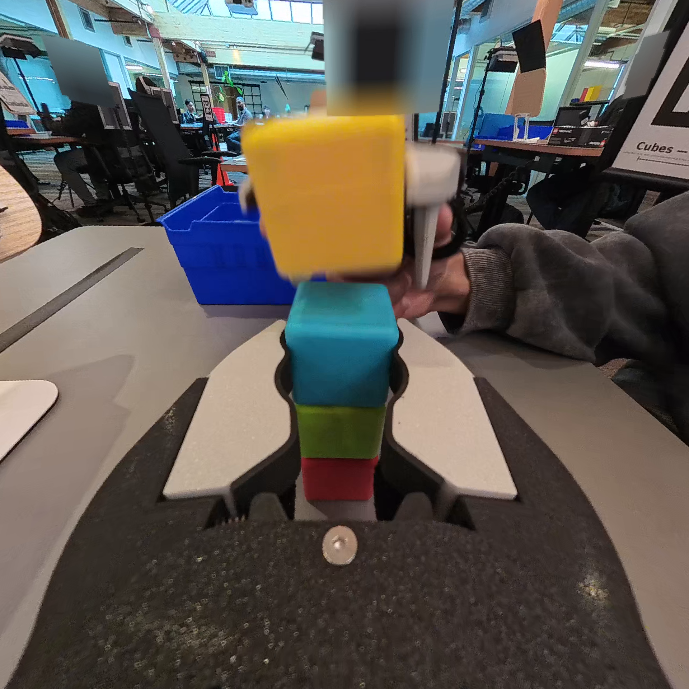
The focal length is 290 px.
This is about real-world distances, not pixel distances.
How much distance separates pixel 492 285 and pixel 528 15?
20.633 feet

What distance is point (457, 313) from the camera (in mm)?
308

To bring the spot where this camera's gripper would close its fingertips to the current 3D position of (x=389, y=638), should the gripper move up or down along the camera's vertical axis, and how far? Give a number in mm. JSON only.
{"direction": "down", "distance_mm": 50}

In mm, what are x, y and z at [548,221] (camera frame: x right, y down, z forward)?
(1576, -948, 2237)

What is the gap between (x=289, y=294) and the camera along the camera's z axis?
354 mm

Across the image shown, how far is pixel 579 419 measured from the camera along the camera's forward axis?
23.5cm

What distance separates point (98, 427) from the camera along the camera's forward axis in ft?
0.697

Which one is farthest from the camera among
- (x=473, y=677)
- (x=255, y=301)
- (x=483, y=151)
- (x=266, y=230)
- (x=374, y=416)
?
(x=483, y=151)

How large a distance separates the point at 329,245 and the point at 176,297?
13.94 inches

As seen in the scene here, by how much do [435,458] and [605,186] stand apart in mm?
2712

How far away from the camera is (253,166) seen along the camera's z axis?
7.6 centimetres

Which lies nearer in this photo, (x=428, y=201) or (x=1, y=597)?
(x=428, y=201)

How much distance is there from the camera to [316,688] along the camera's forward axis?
36 mm

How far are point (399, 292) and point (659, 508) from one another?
21.2 centimetres

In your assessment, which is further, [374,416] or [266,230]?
[374,416]

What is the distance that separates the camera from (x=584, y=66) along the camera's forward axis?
4.016m

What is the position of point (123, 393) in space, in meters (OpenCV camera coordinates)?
(-0.183, 0.040, 0.240)

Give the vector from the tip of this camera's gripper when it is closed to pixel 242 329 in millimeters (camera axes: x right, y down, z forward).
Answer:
(-111, -6, 175)

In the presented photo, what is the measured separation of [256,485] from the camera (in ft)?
0.214

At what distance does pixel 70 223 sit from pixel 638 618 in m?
3.726

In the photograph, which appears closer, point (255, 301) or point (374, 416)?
point (374, 416)

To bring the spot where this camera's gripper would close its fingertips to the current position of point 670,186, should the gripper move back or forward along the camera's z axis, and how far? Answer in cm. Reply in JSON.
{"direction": "forward", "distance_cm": 35.0}

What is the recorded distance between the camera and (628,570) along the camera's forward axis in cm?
15.4

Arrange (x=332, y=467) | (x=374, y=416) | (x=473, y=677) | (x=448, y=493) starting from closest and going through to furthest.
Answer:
(x=473, y=677) → (x=448, y=493) → (x=374, y=416) → (x=332, y=467)

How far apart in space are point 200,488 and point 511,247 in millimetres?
315

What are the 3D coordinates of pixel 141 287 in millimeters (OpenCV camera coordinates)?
(-271, -76, 387)

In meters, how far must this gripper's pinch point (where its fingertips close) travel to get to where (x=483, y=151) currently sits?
3.129
